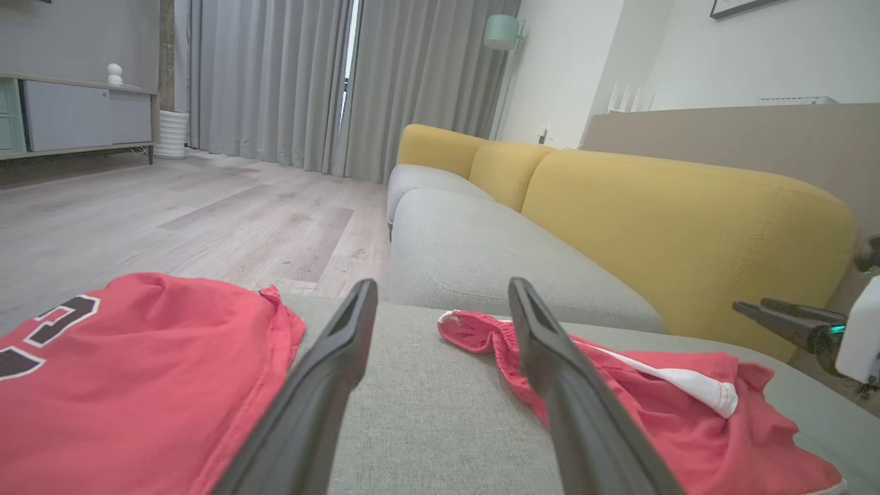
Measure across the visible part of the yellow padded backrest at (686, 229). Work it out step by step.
True span ≈ 40.0 cm
Edge pixels: (664, 323), (702, 165)
Span in pixels = √((702 − 664)² + (323 − 165)²) = 163 px
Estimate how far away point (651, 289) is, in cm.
82.3
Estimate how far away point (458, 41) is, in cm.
319.1
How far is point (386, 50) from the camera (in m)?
3.13
